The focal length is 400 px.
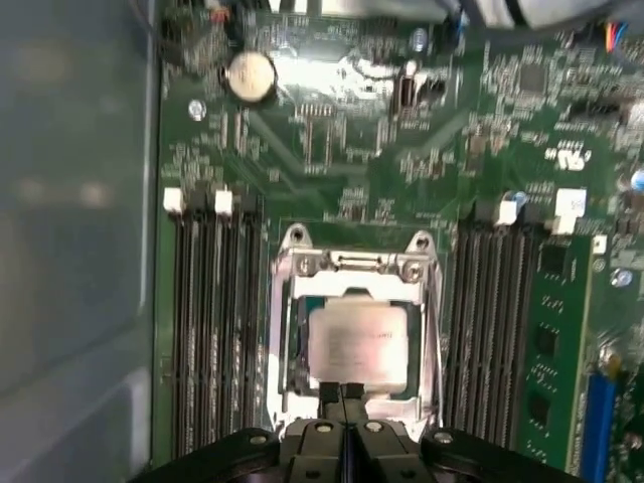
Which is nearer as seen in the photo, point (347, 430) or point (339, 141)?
point (347, 430)

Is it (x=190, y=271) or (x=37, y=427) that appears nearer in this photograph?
(x=37, y=427)

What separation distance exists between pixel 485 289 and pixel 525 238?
0.028 m

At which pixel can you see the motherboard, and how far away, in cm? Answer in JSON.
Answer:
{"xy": [332, 171], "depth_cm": 17.6}

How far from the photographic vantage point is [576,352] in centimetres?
15.1

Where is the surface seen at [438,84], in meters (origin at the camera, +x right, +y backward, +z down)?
(0.051, -0.172, -0.070)

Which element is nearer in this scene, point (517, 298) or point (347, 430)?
point (347, 430)

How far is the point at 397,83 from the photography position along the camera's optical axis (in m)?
0.163

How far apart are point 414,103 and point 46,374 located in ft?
0.517

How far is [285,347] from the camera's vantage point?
0.585ft

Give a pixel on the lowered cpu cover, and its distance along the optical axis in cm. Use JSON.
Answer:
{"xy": [352, 266], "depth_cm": 17.3}

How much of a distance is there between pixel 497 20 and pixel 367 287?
138 millimetres

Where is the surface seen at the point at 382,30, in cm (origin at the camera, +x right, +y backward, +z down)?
(2.7, -17.2, -9.3)

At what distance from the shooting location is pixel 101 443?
0.148 m

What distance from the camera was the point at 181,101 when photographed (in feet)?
0.567

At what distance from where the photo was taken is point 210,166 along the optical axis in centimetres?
17.5

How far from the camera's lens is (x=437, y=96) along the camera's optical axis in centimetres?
17.4

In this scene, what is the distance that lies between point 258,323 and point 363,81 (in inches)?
4.59

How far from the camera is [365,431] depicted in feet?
0.363
